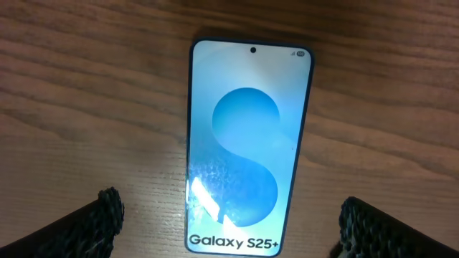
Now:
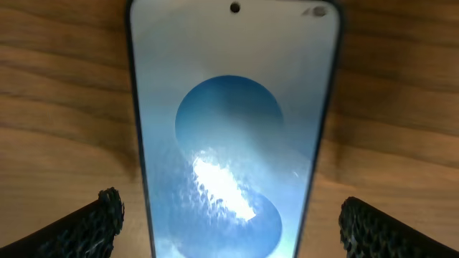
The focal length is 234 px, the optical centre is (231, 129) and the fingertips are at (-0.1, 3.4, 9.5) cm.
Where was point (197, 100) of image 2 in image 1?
[227, 103]
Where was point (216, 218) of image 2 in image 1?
[233, 185]
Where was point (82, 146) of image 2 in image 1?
[147, 131]
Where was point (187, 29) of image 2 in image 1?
[225, 60]
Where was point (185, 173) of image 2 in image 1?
[215, 151]
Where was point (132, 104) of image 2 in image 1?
[186, 105]
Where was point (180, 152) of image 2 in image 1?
[213, 136]
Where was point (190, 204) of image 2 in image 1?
[216, 173]
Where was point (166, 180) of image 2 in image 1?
[202, 155]
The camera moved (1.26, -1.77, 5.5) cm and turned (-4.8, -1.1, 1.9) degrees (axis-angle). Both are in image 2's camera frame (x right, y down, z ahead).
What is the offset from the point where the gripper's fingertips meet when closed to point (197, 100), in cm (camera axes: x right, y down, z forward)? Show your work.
Match in image 1: (227, 103)
Lens distortion: small
Corrected for the turn = (227, 103) rotated by (4.8, 1.1, -1.9) degrees = (230, 83)
Parallax in x = 230 - 197 = 33 px
Pixels from centre = 230 - 231 = -1 px
Depth = (focal length * move right - pixels from centre * move ahead) / parallax = (234 * 1.26 - (-1) * 5.5) / 33 = (294.84 - (-5.5)) / 33 = 300.34 / 33 = 9.1 cm
Right of the camera = (x - centre x) * depth / focal length = (197 - 231) * 9.1 / 234 = -1.3 cm
Down from the camera = (y - centre y) * depth / focal length = (100 - 129) * 9.1 / 234 = -1.1 cm
Offset = (right, down, depth) - fingertips = (-1.3, -1.1, 9.1) - (-0.1, 3.4, 9.5) = (-1.2, -4.5, -0.4) cm
Between the fingers? no
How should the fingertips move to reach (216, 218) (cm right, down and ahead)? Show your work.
Match in image 1: (233, 185)
Lens distortion: small
Corrected for the turn = (233, 185) rotated by (4.8, 1.1, -1.9) degrees = (239, 164)
Parallax in y = 164 - 218 = -54 px
Pixels from centre = 164 - 129 = 35 px
Depth = (focal length * move down - pixels from centre * move ahead) / parallax = (234 * (-1.77) - 35 * 5.5) / (-54) = (-414.18 - 192.5) / (-54) = -606.68 / (-54) = 11.2 cm
Right of the camera = (x - centre x) * depth / focal length = (216 - 231) * 11.2 / 234 = -0.7 cm
Down from the camera = (y - centre y) * depth / focal length = (218 - 129) * 11.2 / 234 = 4.3 cm
Offset = (right, down, depth) - fingertips = (-0.7, 4.3, 11.2) - (-0.1, 3.4, 9.5) = (-0.6, 0.9, 1.7) cm
Between the fingers? maybe
